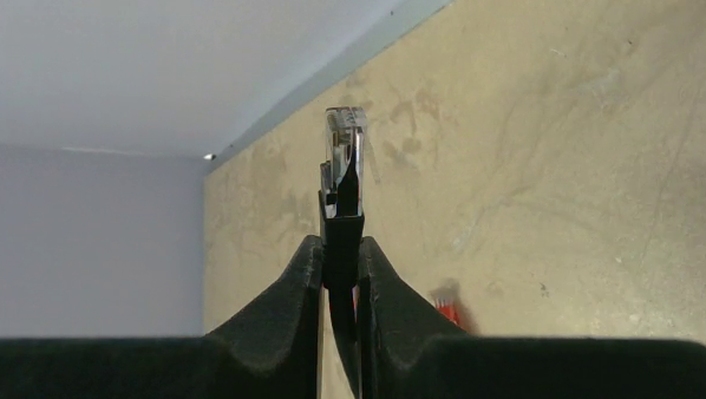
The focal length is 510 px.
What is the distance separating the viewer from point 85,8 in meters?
0.339

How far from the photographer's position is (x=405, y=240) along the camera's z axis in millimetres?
291

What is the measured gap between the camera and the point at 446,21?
262 mm

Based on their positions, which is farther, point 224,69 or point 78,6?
point 224,69

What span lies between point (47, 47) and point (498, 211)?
0.378 m

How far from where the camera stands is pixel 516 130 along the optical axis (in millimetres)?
218

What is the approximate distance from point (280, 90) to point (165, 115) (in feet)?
0.569

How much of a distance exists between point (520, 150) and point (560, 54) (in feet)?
0.134

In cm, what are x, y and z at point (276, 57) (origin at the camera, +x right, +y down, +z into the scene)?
(-6.3, -11.8, 42.3)

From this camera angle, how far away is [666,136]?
0.528 ft

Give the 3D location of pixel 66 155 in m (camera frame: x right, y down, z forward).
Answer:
(-0.434, -0.067, 0.764)

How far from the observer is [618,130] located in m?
0.176

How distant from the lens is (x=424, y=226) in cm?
27.5

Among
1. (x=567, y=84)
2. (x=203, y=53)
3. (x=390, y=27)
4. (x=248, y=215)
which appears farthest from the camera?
(x=248, y=215)

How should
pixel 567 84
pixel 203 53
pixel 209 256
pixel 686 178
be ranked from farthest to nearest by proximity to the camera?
pixel 209 256, pixel 203 53, pixel 567 84, pixel 686 178

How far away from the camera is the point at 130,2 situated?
0.332 meters

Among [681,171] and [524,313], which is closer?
[681,171]

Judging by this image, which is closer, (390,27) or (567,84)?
(567,84)

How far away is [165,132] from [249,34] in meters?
0.338

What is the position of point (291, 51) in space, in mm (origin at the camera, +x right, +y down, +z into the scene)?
(-50, -119, 410)

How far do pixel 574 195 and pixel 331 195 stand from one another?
110 mm

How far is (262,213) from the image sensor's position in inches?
20.86

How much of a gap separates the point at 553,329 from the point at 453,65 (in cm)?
13.3
